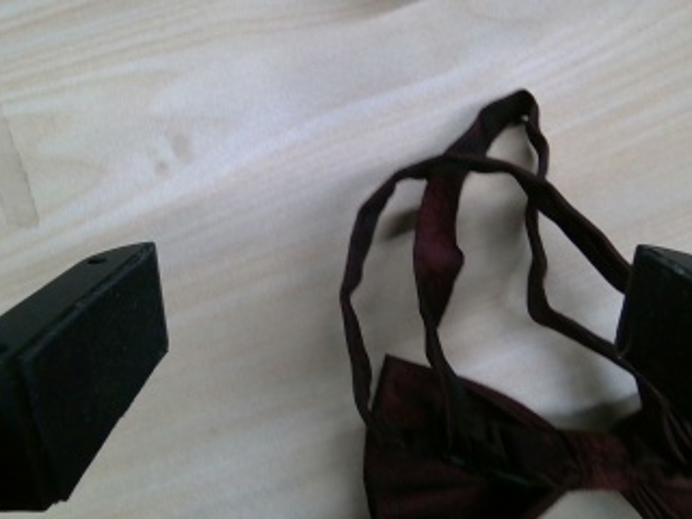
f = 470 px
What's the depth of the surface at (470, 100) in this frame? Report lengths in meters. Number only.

0.144

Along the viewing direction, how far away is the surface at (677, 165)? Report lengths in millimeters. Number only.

141

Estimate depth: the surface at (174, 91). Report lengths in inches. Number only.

5.7

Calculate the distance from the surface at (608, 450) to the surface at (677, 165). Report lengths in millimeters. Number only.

89

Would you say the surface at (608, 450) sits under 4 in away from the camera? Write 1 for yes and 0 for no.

0

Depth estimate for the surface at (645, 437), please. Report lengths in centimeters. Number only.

12.3

